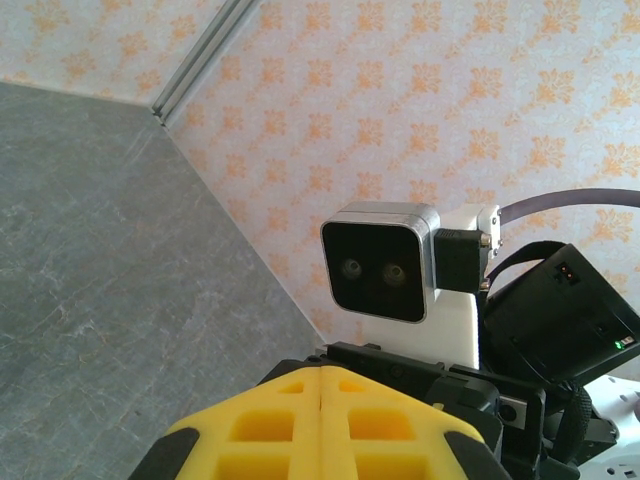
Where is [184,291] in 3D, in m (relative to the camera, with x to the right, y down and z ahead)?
(-0.178, 0.069, 0.535)

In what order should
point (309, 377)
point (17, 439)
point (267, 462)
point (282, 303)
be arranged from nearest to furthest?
point (267, 462) → point (309, 377) → point (17, 439) → point (282, 303)

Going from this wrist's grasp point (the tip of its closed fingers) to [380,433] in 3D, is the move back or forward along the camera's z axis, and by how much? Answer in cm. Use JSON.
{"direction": "back", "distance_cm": 2.1}

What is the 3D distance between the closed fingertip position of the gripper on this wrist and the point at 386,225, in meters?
0.066

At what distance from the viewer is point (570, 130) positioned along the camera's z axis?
57.5 cm

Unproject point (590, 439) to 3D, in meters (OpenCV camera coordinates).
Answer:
(0.168, 0.121, 0.237)

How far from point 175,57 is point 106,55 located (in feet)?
0.463

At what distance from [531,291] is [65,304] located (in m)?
0.424

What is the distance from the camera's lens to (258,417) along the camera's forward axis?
7.2 centimetres

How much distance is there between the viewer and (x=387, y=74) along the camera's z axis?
660 millimetres

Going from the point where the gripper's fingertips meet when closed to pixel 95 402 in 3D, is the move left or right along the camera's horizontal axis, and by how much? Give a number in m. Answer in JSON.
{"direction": "left", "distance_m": 0.208}

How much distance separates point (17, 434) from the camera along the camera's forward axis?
311 mm

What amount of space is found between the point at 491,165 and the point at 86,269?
591mm

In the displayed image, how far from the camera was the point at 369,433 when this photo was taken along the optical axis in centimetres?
7.3

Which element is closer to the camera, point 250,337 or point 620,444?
point 620,444

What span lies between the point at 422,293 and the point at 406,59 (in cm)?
60.3

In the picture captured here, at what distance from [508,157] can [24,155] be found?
67.6 cm

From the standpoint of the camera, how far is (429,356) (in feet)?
0.551

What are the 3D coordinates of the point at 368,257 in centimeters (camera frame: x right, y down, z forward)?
(2.0, 0.6, 15.0)

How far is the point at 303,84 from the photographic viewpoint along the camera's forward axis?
0.720m

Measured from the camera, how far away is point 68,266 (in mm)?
432

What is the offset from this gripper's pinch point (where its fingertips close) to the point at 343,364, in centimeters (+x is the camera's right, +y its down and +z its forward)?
(1.1, 1.8, 7.5)

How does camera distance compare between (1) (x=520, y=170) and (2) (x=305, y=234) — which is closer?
(1) (x=520, y=170)

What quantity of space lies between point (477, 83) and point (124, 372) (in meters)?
0.627

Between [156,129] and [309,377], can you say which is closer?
[309,377]

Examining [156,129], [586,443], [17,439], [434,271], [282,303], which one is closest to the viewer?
[434,271]

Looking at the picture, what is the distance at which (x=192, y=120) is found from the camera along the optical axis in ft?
2.721
